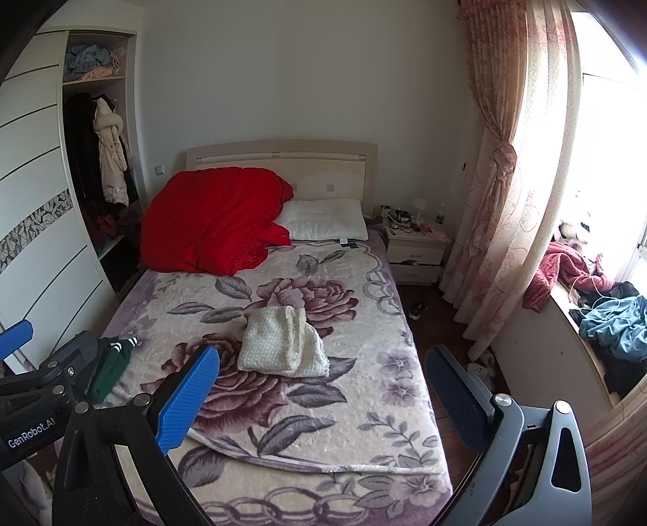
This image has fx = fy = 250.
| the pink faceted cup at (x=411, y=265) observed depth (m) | pink faceted cup not visible |
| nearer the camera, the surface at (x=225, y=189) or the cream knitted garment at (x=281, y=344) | cream knitted garment at (x=281, y=344) |
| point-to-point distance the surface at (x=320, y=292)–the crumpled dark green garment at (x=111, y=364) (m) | 1.05 |
